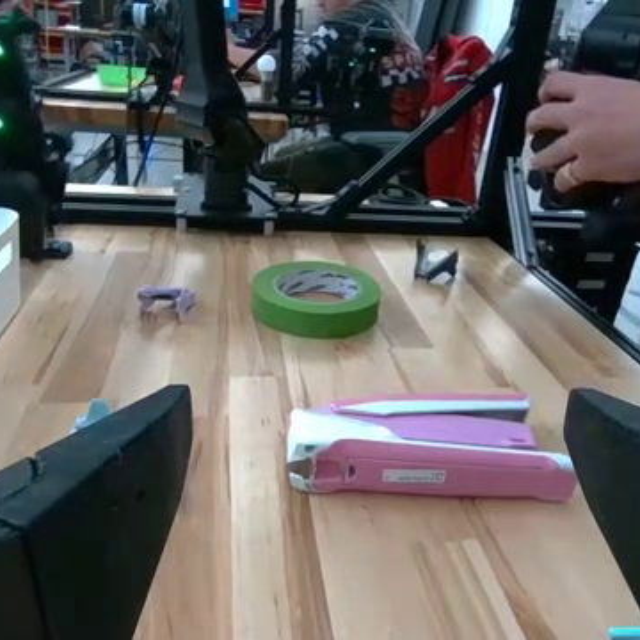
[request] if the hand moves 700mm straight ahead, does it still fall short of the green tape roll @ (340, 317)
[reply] No.
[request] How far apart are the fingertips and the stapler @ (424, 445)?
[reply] 232mm in a straight line.
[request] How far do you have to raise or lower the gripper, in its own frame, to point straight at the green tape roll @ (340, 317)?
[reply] You'd move 111mm down.
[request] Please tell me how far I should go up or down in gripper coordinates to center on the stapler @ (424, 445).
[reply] The gripper should go 123mm down.
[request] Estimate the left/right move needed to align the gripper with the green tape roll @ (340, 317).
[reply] Estimate: 7mm left.
